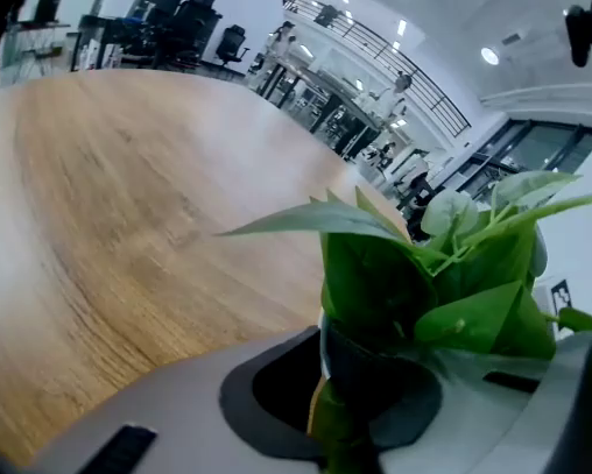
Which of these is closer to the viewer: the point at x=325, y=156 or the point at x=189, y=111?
The point at x=189, y=111.
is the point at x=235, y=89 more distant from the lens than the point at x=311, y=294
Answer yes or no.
Yes.
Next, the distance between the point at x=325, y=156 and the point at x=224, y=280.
Around 0.599 m.
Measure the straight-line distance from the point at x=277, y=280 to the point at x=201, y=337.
Around 0.084 m.
